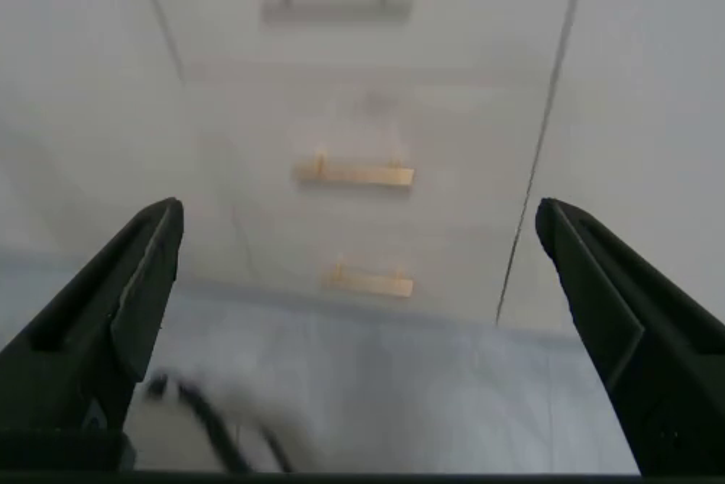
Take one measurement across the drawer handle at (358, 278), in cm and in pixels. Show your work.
Physical size ≈ 12.9 cm
Edges: (328, 275), (412, 286)
Size in the image = √((412 - 328)² + (286 - 275)²) = 85 px
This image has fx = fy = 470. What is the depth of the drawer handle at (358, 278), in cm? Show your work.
Depth = focal length · physical size / size in the image = 470 · 12.9 / 85 = 71.3 cm
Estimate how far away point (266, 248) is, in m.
0.73
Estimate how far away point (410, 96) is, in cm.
47.4
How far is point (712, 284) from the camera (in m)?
0.56
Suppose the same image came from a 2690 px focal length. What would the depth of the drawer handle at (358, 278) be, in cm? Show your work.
Depth = focal length · physical size / size in the image = 2690 · 12.9 / 85 = 408.2 cm
